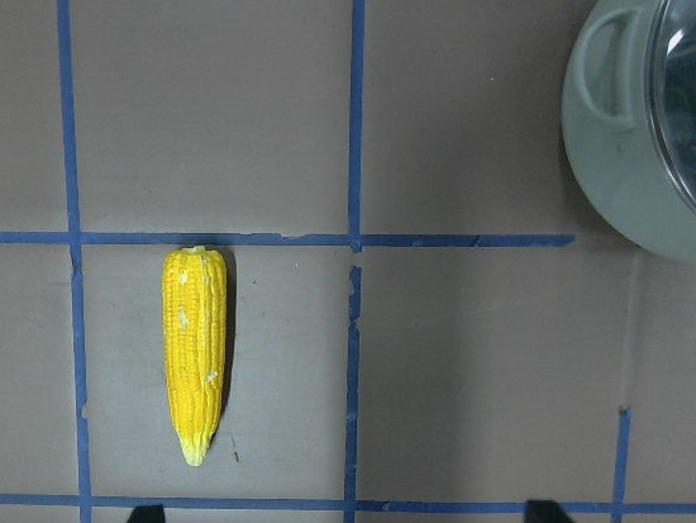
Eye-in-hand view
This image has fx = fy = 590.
Suppose a hand passes sideways just in front of the lens, blocking the lid at (666, 44) earlier than the corn at (194, 277). From which side, right or left, did it enter? right
If you traced a finger across the picture starting from its left side, would it hit the lid at (666, 44) after the corn at (194, 277)? yes
